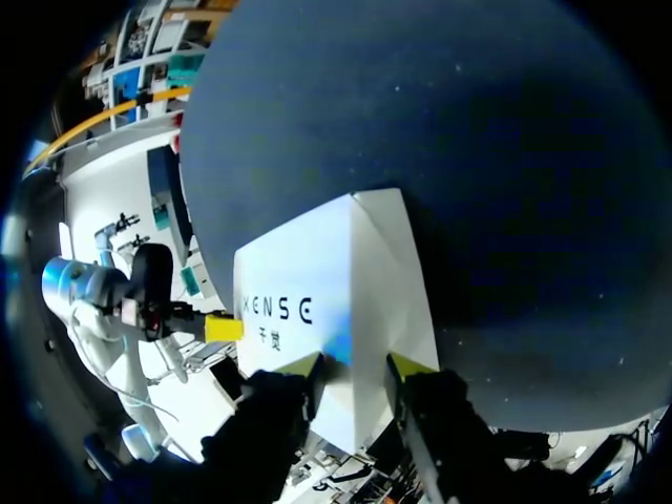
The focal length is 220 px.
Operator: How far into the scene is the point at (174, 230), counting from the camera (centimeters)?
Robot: 117.0 cm
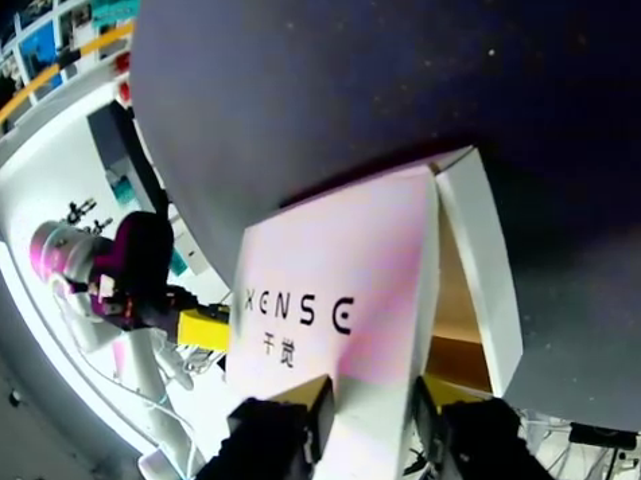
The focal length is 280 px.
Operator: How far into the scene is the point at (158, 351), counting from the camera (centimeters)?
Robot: 132.4 cm
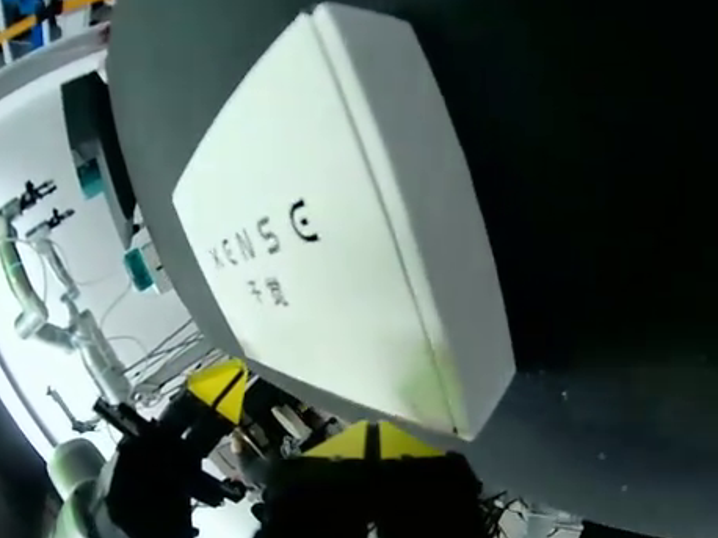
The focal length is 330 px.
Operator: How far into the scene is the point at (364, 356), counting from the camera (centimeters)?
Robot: 12.0 cm
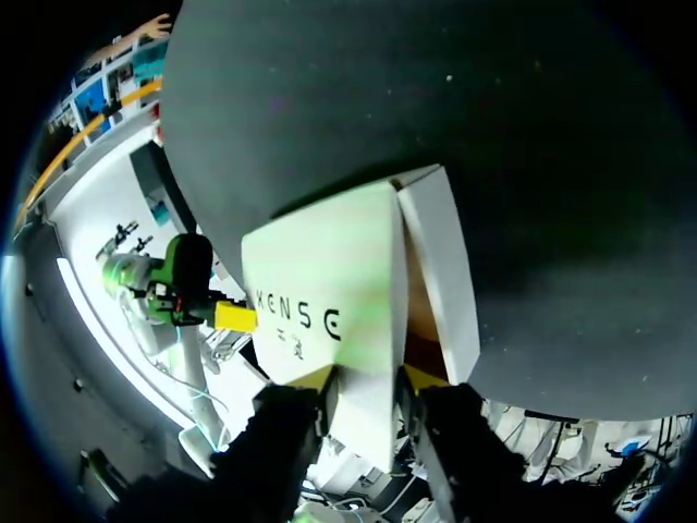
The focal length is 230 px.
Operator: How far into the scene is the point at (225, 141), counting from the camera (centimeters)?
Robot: 18.5 cm
